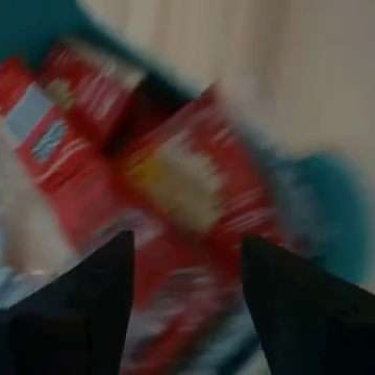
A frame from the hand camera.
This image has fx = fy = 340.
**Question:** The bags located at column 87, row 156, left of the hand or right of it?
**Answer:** Should be left.

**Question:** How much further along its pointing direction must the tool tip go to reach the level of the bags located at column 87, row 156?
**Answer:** That'd be 0.058 m.

